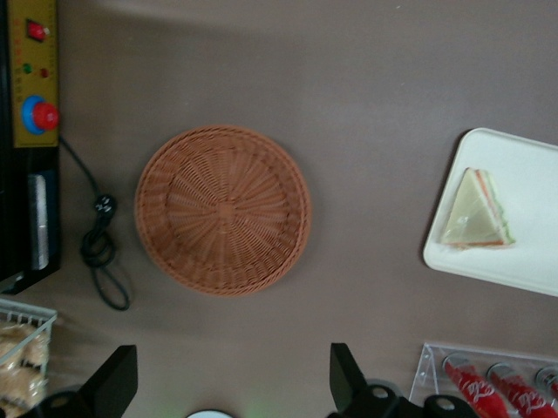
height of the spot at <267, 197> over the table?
15 millimetres
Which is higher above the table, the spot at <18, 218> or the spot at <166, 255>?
the spot at <18, 218>
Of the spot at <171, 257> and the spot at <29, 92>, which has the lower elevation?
the spot at <171, 257>
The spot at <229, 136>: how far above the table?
43 millimetres
